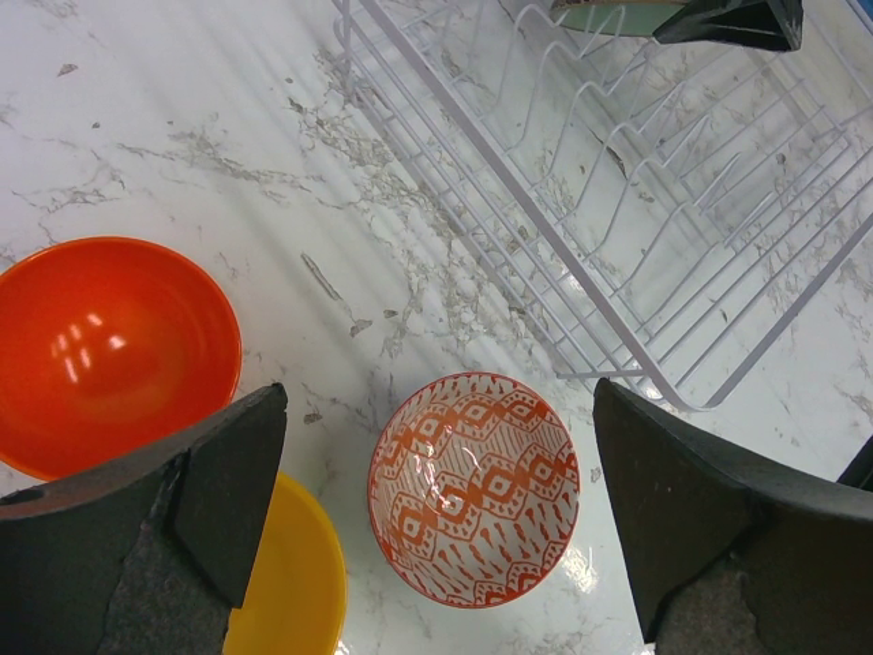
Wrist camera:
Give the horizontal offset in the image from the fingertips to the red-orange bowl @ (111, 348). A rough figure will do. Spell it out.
Seven inches to the left.
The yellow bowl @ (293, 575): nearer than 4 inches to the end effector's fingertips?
No.
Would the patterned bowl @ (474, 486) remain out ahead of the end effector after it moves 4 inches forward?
No.
